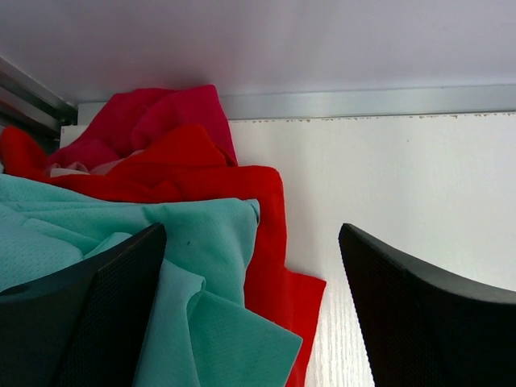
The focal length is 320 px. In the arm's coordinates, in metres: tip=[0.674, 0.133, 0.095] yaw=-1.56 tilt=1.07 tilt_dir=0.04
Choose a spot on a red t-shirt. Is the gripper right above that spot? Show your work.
Red t-shirt: at (189, 165)
Where the gripper would land: (251, 234)
Gap right in the picture ~ -0.032 m
Gap up in the picture ~ 0.034 m
Picture right, in the arm's axes = (cos(yaw), sin(yaw)) = (cos(-1.56), sin(-1.56)) = (0.011, -1.000)
Picture up, in the arm's axes = (-sin(yaw), cos(yaw)) = (1.000, 0.011)
Move = gap right * picture right + gap up * picture up = -0.032 * (0.011, -1.000) + 0.034 * (1.000, 0.011) = (0.034, 0.032) m
New position = tip + move = (0.674, 0.133) + (0.034, 0.032) = (0.708, 0.165) m
Distance to move = sqrt(0.034**2 + 0.032**2) = 0.047 m
Lined up (within 0.02 m)? 0.047 >= 0.02, so no
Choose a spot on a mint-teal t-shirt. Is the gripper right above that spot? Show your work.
Mint-teal t-shirt: at (202, 243)
Where the gripper would land: (251, 234)
Gap right in the picture ~ -0.019 m
Gap up in the picture ~ -0.005 m
Picture right, in the arm's axes = (cos(yaw), sin(yaw)) = (cos(-1.56), sin(-1.56)) = (0.011, -1.000)
Picture up, in the arm's axes = (-sin(yaw), cos(yaw)) = (1.000, 0.011)
Move = gap right * picture right + gap up * picture up = -0.019 * (0.011, -1.000) + (-0.005) * (1.000, 0.011) = (-0.005, 0.019) m
New position = tip + move = (0.674, 0.133) + (-0.005, 0.019) = (0.669, 0.152) m
Distance to move = sqrt((-0.005)**2 + 0.019**2) = 0.01965 m
Lined up (within 0.02 m)? 0.01965 < 0.02, so yes
